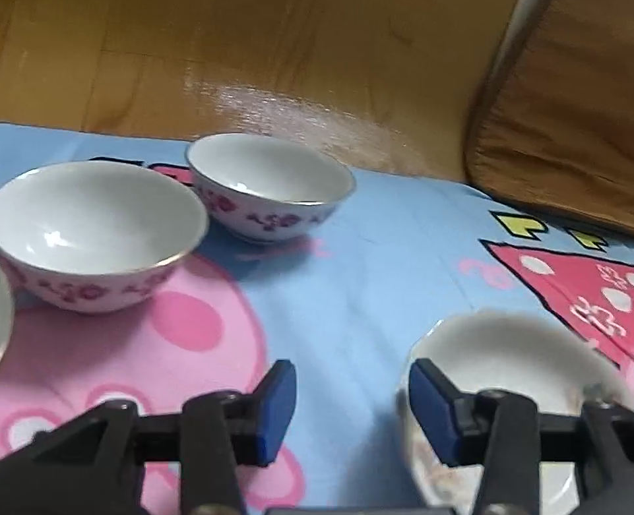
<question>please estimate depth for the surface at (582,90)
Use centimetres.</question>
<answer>That's 44.8 centimetres.</answer>
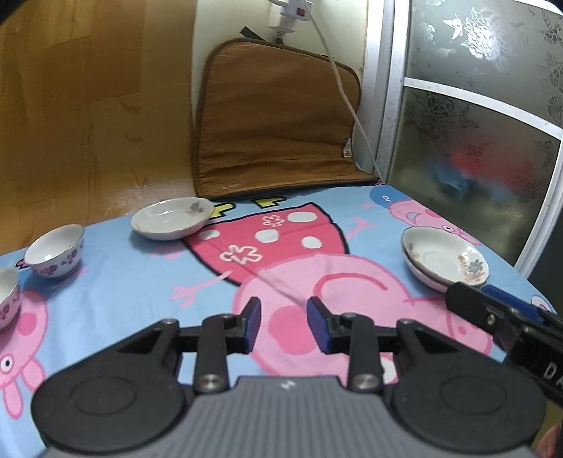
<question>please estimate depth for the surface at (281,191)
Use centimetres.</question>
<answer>That's 45.0 centimetres.</answer>
